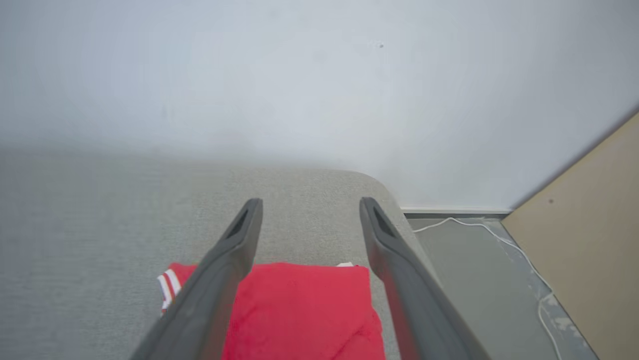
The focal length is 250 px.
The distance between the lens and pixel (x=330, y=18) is 15.7 inches.
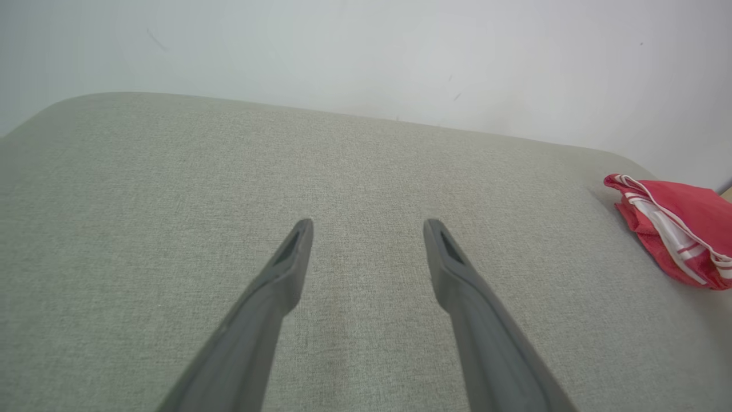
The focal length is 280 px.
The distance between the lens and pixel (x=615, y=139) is 29.4 inches.
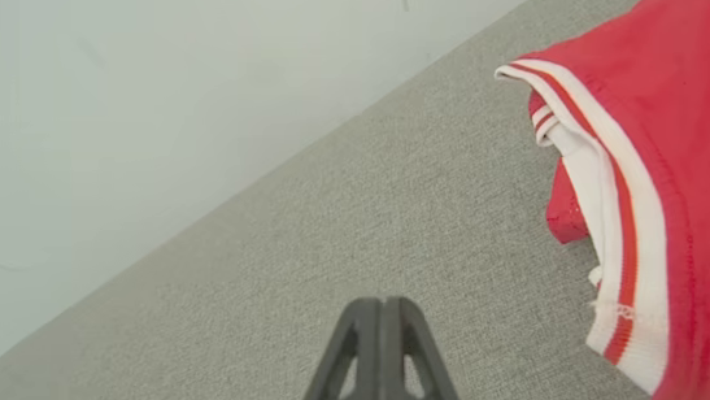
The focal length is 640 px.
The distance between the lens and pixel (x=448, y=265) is 10.3 inches.
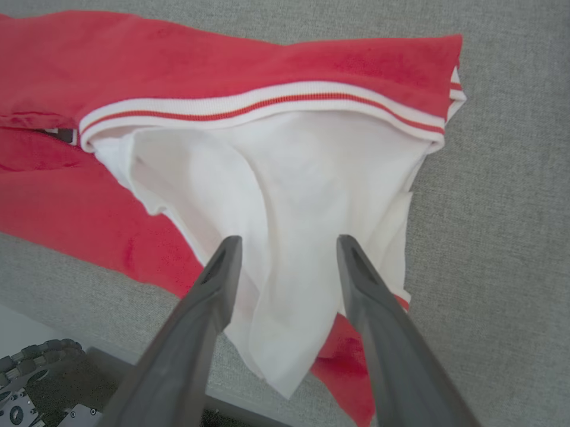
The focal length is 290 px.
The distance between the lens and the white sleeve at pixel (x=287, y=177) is 4.6 inches.
